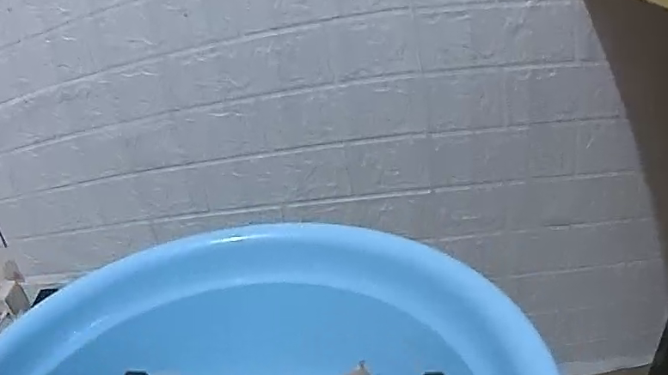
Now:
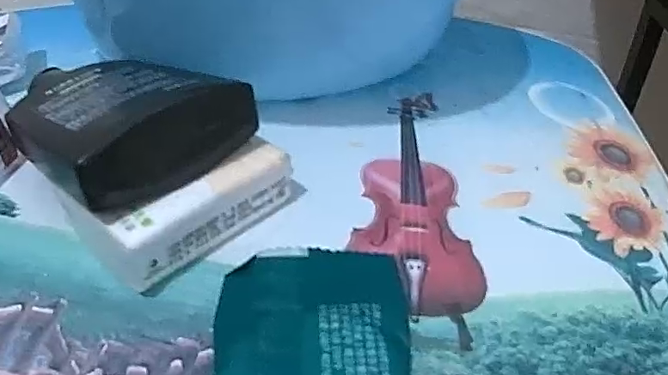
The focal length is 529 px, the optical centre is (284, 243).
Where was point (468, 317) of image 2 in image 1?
out of view
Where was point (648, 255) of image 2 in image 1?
out of view
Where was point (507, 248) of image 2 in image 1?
out of view
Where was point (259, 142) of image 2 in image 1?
out of view
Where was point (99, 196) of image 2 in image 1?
out of view
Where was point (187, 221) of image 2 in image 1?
out of view
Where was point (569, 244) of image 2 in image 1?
out of view
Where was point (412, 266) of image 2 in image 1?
out of view
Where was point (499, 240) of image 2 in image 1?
out of view
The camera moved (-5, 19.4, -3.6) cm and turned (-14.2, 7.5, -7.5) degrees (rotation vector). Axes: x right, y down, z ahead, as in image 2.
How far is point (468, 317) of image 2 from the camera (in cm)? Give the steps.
Same point in image 1: out of view, so can't triangulate
Depth ≈ 14.5 cm
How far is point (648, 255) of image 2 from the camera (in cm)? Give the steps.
Same point in image 1: out of view, so can't triangulate
Depth ≈ 16.1 cm
